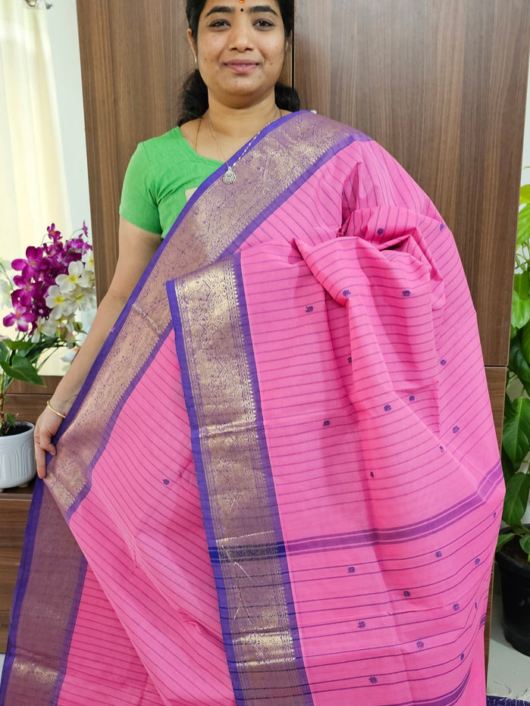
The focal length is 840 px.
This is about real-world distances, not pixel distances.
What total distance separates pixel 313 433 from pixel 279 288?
211mm

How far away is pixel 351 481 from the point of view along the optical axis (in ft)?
3.88

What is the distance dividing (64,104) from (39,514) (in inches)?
38.0

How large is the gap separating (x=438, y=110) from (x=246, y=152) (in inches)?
19.6

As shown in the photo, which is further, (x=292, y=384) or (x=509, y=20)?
(x=509, y=20)

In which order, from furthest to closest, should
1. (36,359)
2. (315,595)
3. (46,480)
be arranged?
(36,359), (46,480), (315,595)

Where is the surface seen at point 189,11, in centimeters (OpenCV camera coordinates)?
(-13, -59, 150)

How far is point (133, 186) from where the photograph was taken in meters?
1.48

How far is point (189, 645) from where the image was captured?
48.1 inches

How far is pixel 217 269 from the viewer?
121 centimetres

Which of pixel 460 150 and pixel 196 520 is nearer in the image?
pixel 196 520

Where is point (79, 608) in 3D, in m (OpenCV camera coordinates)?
(-0.33, 0.46, 1.46)

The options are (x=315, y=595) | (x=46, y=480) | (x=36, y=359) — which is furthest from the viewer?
(x=36, y=359)

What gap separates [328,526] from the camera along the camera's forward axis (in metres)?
1.16

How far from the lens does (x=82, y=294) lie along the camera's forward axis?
192 cm

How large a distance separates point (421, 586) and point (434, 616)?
0.05m

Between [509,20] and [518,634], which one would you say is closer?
[509,20]

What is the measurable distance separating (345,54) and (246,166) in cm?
46

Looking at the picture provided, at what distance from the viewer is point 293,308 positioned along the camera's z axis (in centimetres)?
121

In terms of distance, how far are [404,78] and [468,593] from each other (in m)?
0.96

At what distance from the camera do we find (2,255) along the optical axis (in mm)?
2053

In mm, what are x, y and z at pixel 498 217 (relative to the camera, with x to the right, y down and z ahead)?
(443, -256, 1657)

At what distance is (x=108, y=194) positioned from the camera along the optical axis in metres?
1.76
